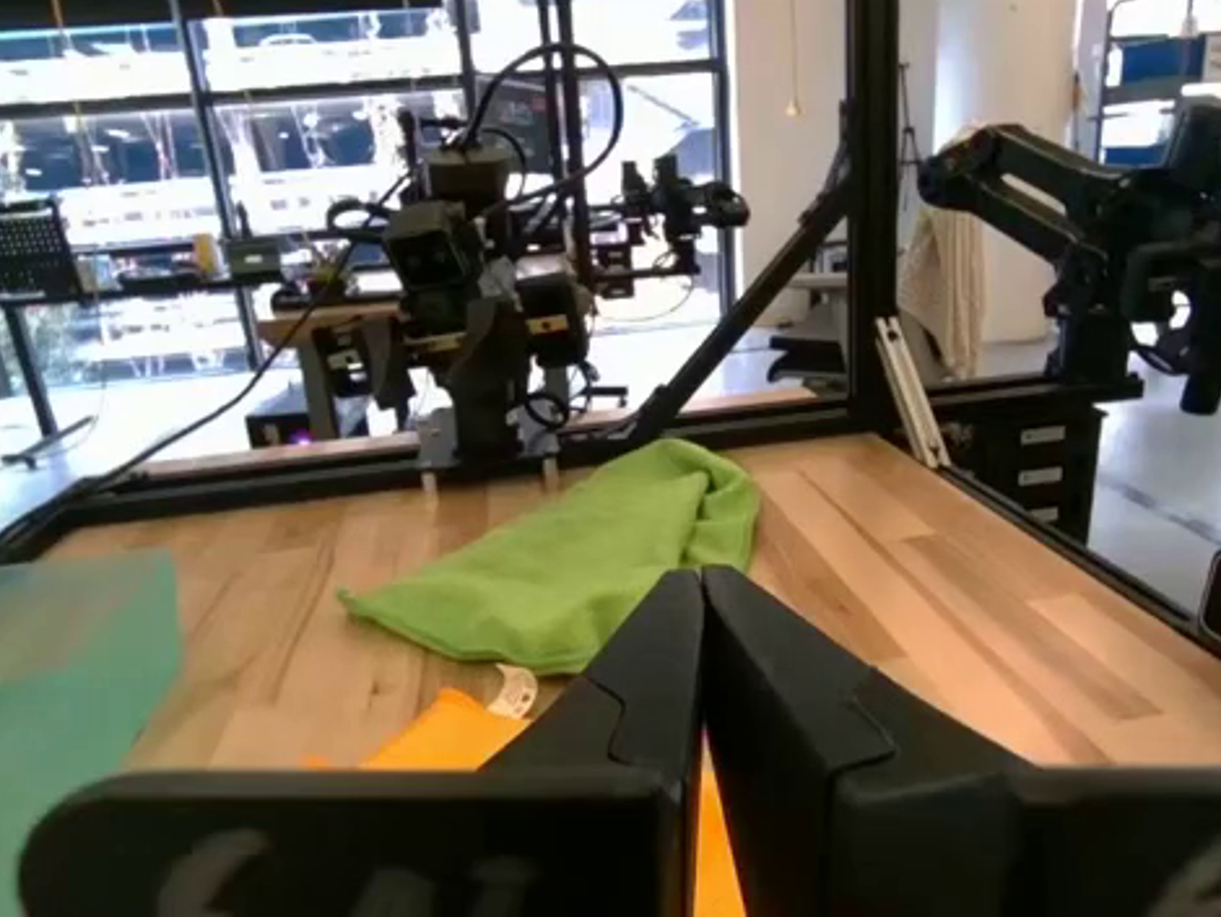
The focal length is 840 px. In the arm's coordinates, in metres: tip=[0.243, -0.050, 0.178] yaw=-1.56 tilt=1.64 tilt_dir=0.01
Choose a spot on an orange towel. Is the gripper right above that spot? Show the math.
Orange towel: at (455, 736)
Where the gripper would land: below the picture
Error right in the picture ≈ -0.098 m
Error up in the picture ≈ 0.243 m
Picture right, in the arm's axes = (cos(yaw), sin(yaw)) = (cos(-1.56), sin(-1.56)) = (0.011, -1.000)
Picture up, in the arm's axes = (-sin(yaw), cos(yaw)) = (1.000, 0.011)
Move = error right × picture right + error up × picture up = -0.098 × (0.011, -1.000) + 0.243 × (1.000, 0.011) = (0.242, 0.101) m
Target = tip + move = (0.243, -0.050) + (0.242, 0.101) = (0.485, 0.051) m
Length of the move = √(0.242² + 0.101²) = 0.262 m
Lined up (within 0.02 m)? 0.262 ≥ 0.02, so no
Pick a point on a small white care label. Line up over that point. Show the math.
Small white care label: at (518, 692)
Where the gripper would land: below the picture
Error right in the picture ≈ -0.072 m
Error up in the picture ≈ 0.275 m
Picture right, in the arm's axes = (cos(yaw), sin(yaw)) = (cos(-1.56), sin(-1.56)) = (0.011, -1.000)
Picture up, in the arm's axes = (-sin(yaw), cos(yaw)) = (1.000, 0.011)
Move = error right × picture right + error up × picture up = -0.072 × (0.011, -1.000) + 0.275 × (1.000, 0.011) = (0.274, 0.075) m
Target = tip + move = (0.243, -0.050) + (0.274, 0.075) = (0.517, 0.025) m
Length of the move = √(0.274² + 0.075²) = 0.284 m
Lined up before the move (within 0.02 m)? 0.284 ≥ 0.02, so no
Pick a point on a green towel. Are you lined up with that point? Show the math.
Green towel: at (523, 601)
Where the gripper would land: below the picture
Error right in the picture ≈ -0.074 m
Error up in the picture ≈ 0.339 m
Picture right, in the arm's axes = (cos(yaw), sin(yaw)) = (cos(-1.56), sin(-1.56)) = (0.011, -1.000)
Picture up, in the arm's axes = (-sin(yaw), cos(yaw)) = (1.000, 0.011)
Move = error right × picture right + error up × picture up = -0.074 × (0.011, -1.000) + 0.339 × (1.000, 0.011) = (0.338, 0.078) m
Target = tip + move = (0.243, -0.050) + (0.338, 0.078) = (0.581, 0.028) m
Length of the move = √(0.338² + 0.078²) = 0.347 m
Lined up (within 0.02 m)? 0.347 ≥ 0.02, so no
